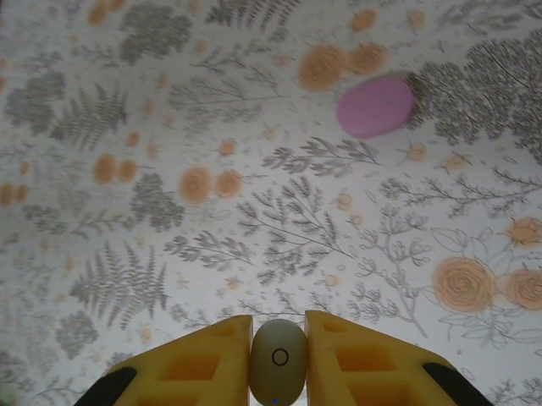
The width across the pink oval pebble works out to 59 mm.
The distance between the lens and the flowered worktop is 389 mm.
